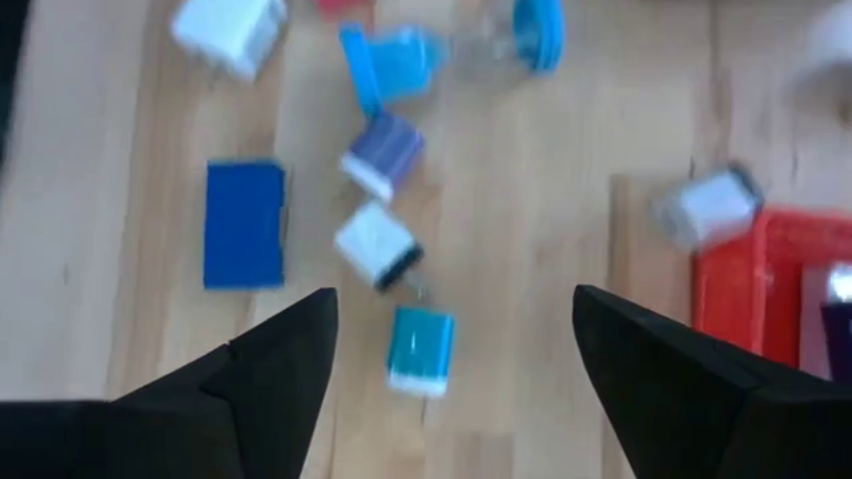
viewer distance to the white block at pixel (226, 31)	20.7 cm
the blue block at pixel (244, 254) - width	3.5 cm
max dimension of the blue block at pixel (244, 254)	6.0 cm
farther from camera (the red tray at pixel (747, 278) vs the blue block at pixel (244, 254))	The blue block
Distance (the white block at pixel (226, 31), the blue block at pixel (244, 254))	10.8 cm
